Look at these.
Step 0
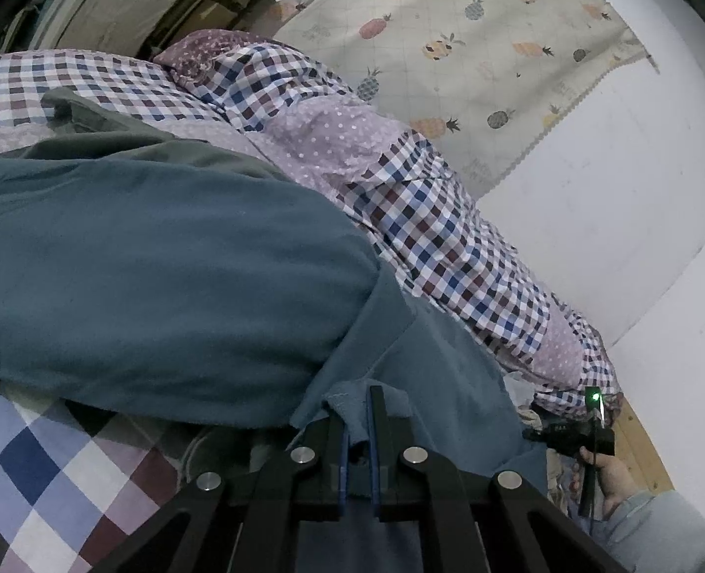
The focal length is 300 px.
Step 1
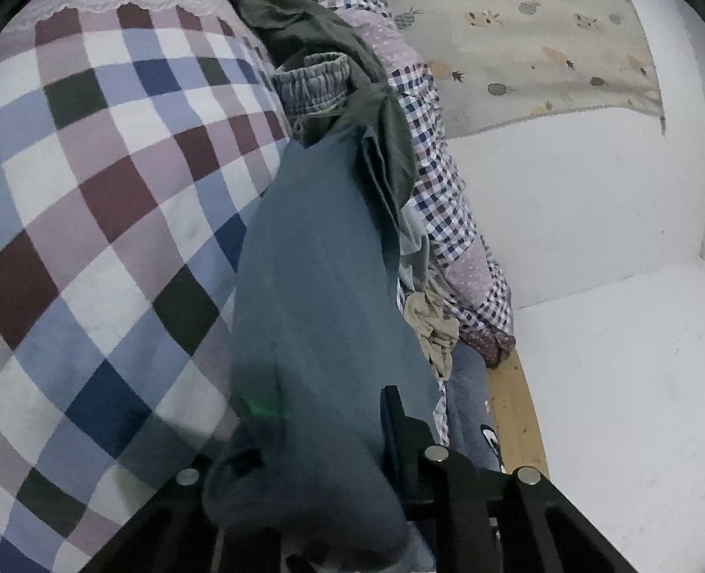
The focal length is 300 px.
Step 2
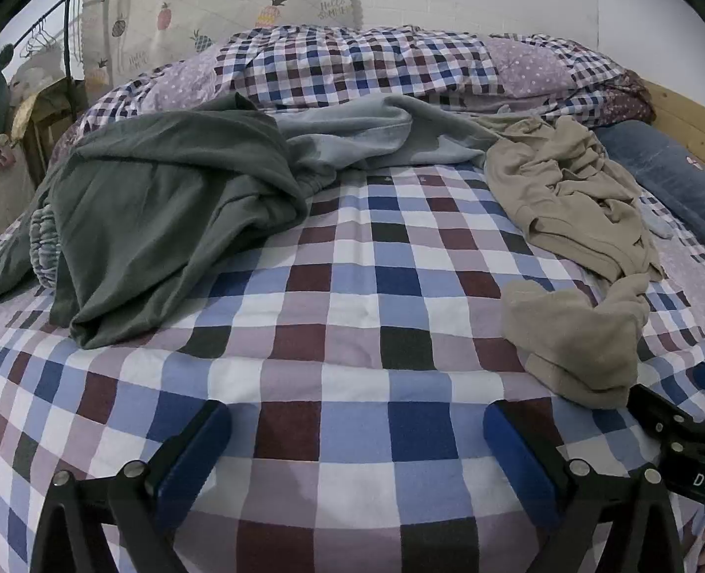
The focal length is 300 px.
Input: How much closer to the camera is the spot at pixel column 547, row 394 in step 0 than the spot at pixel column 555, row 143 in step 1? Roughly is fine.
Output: 0.33m
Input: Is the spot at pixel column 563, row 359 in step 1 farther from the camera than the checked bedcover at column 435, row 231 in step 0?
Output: yep
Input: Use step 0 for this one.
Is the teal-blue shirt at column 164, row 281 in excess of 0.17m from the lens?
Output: nope
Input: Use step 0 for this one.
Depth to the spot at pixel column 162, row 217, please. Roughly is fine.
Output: 0.12m
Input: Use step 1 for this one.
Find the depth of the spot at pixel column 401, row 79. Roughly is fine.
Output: 0.67m
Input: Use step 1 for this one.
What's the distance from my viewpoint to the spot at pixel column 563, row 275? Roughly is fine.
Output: 1.50m
